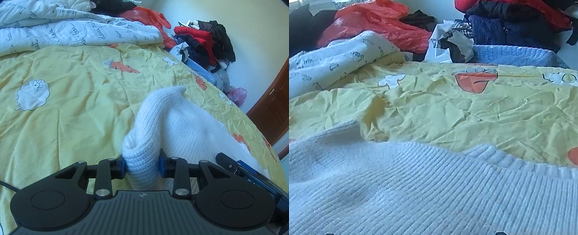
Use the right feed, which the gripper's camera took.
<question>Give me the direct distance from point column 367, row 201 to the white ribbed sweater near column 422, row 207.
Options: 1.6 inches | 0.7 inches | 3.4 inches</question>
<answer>1.6 inches</answer>
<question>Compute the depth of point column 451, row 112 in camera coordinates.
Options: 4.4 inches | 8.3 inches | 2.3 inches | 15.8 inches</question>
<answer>15.8 inches</answer>
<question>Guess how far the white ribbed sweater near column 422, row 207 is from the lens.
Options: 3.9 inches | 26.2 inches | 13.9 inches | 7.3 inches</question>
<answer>7.3 inches</answer>
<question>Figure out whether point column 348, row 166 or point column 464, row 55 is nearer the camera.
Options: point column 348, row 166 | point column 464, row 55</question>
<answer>point column 348, row 166</answer>
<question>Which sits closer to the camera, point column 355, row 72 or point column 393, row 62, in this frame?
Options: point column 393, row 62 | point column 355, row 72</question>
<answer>point column 355, row 72</answer>
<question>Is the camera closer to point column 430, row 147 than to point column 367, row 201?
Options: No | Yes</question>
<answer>No</answer>
